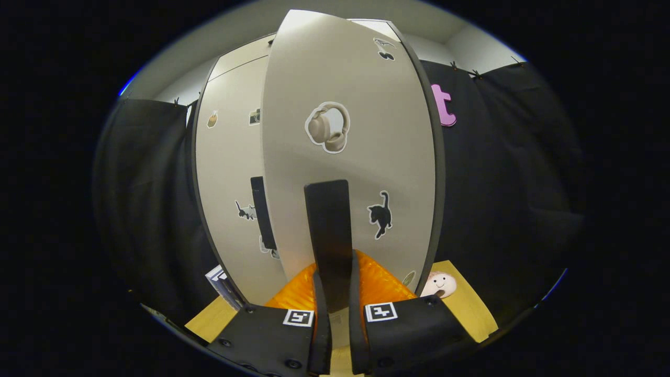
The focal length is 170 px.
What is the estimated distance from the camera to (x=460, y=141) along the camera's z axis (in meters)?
0.57

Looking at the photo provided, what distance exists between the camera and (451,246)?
65.5cm

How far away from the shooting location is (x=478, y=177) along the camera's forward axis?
1.937ft

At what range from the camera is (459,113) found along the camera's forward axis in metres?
0.54

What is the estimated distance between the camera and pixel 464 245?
0.66 metres

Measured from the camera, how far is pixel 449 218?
2.072 feet

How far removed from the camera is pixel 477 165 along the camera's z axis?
0.58 m

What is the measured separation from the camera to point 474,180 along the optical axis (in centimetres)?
59.5
